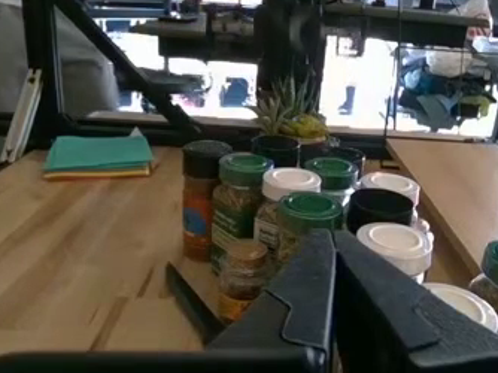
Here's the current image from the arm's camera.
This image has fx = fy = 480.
<question>How far apart are the fingertips and the black cap near x=206, y=151 in m? Digits only.</question>
<answer>0.321</answer>
<question>Report fingertip-to-white-capped jar near x=285, y=179 range. Use m. Digits only.</question>
<answer>0.249</answer>
